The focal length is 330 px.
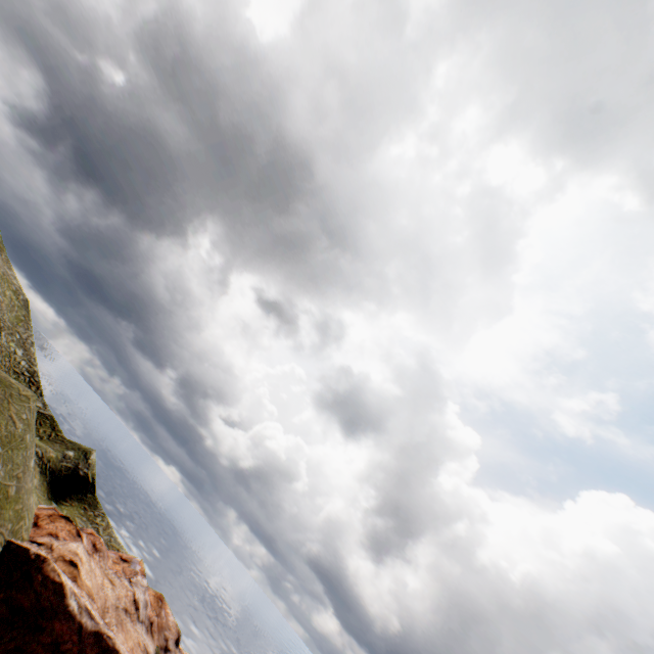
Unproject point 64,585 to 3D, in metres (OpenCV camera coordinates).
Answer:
(-15.84, 15.60, 19.77)

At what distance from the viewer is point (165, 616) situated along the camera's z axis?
110ft

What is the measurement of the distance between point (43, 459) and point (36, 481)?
2754 millimetres

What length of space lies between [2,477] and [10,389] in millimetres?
5759

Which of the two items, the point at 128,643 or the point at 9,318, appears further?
the point at 9,318

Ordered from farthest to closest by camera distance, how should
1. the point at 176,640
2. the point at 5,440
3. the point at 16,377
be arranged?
1. the point at 16,377
2. the point at 176,640
3. the point at 5,440

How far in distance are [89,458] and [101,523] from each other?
26.2ft

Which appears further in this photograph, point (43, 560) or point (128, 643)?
point (128, 643)

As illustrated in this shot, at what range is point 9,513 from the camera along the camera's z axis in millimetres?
20047

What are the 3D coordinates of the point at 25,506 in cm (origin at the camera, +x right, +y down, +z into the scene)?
(-2007, 1192, 2173)

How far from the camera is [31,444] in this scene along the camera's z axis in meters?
23.3

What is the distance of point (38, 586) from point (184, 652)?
85.5 feet

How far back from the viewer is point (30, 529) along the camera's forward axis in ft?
73.8

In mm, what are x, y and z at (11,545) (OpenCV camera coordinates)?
(-18965, 13125, 19672)

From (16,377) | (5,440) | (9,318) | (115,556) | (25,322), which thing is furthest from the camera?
(25,322)

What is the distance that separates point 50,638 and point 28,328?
1809 inches

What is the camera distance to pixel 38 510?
25.3 metres

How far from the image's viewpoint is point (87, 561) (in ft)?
79.4

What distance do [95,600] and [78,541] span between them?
4.21 meters

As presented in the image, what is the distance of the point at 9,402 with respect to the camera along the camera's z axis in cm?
2192

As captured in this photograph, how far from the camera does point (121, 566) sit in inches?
1150

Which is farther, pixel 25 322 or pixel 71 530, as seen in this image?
pixel 25 322

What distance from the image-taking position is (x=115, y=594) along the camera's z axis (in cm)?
2588
